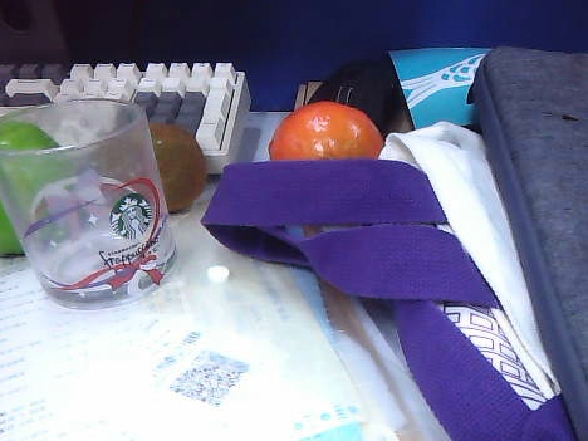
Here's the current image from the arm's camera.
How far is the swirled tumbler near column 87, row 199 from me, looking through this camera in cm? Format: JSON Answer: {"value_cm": 27.3}
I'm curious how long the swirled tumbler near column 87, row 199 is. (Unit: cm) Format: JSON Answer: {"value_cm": 10.9}
